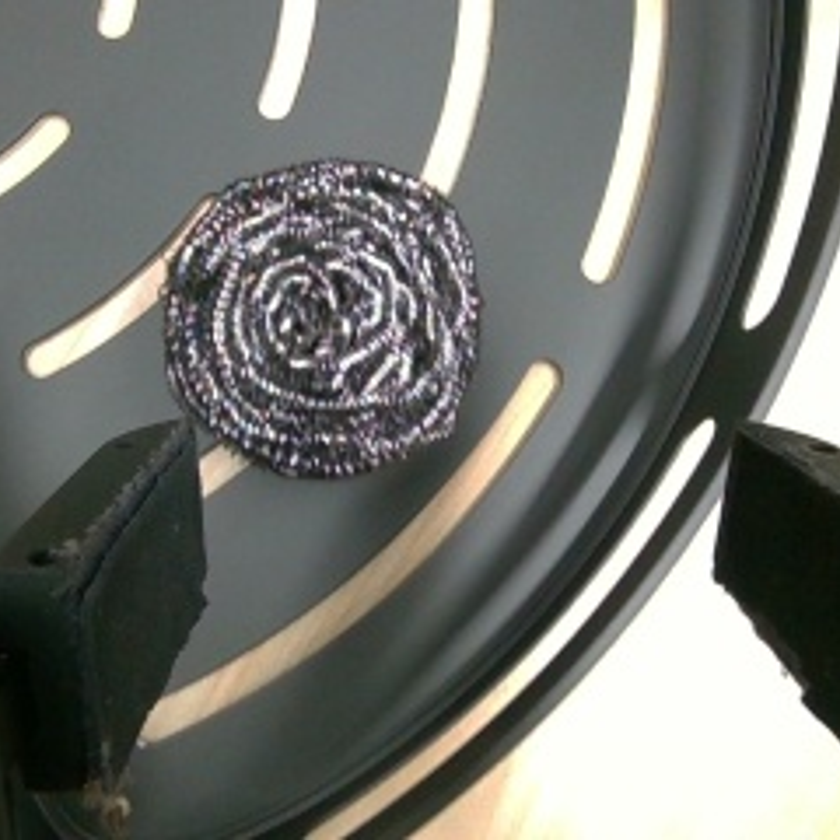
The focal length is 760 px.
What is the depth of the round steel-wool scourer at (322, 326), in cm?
13.2
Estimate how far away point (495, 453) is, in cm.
16.6
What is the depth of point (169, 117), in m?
0.169
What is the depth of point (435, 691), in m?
0.161
